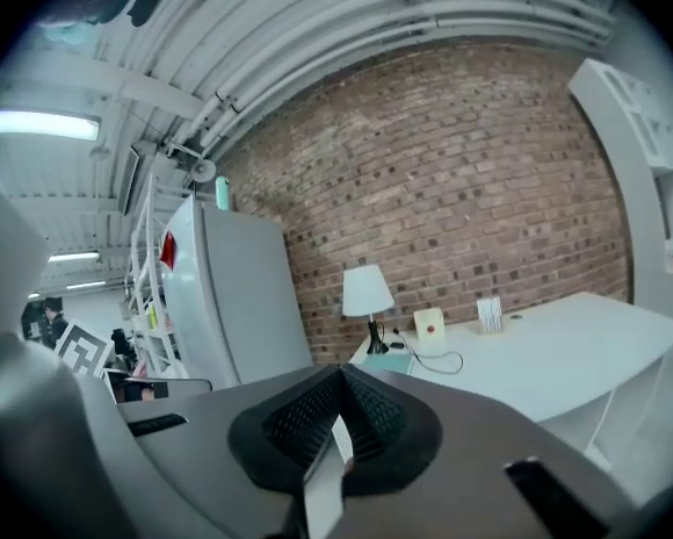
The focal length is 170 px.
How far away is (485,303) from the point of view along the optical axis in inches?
20.12

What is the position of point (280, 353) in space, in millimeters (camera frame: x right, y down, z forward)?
(-268, 393, 754)

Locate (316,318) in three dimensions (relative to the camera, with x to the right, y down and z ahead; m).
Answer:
(-0.122, 0.292, 1.006)

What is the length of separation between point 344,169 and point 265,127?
84.2 cm

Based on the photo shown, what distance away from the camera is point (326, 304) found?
3.176 ft

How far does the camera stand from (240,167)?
1213mm

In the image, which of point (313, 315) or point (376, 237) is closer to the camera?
point (376, 237)

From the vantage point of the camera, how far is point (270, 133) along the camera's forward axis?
1065 millimetres

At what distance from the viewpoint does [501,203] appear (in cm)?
56.1

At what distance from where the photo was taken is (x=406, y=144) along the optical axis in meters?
0.72

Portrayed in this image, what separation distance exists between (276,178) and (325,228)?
0.52 metres

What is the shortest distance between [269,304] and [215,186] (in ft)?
4.48

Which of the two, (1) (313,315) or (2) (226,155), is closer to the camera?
(1) (313,315)

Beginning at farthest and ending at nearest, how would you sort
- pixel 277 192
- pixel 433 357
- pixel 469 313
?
1. pixel 277 192
2. pixel 469 313
3. pixel 433 357

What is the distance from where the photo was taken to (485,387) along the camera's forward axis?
0.919 ft

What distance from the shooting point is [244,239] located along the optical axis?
72.4 centimetres

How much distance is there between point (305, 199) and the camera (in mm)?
976

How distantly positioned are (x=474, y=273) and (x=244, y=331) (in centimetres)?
99.4

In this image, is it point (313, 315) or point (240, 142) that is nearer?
point (313, 315)

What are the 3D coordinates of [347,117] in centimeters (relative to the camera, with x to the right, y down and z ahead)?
(5.2, -86.9, 82.3)

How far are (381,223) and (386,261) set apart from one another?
187 millimetres

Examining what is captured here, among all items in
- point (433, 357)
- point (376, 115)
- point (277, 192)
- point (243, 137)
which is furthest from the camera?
point (243, 137)

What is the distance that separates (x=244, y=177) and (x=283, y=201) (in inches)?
20.01
